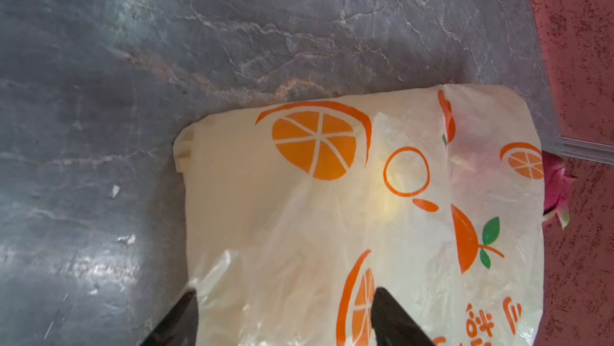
Give me the side offset to the plastic bag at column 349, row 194, measured from the fingertips. In millimetres, please. right: 32
The plastic bag — depth? In millimetres, please. 131
How far is the plastic bag from the tool's pointing line, up or down, in the wrist camera image? In millimetres, please. up: 12
